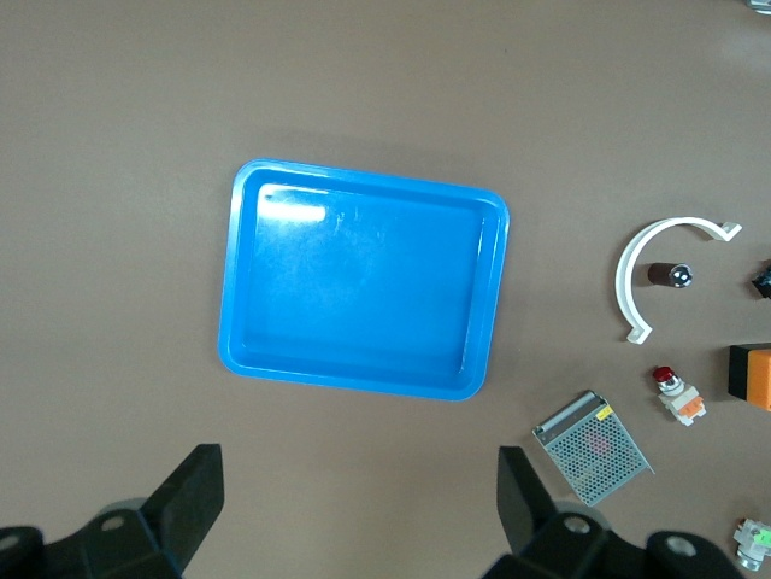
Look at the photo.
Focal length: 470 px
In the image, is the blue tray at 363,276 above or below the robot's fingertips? Above.
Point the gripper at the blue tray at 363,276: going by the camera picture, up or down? Up.
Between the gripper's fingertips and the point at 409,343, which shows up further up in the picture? The point at 409,343.
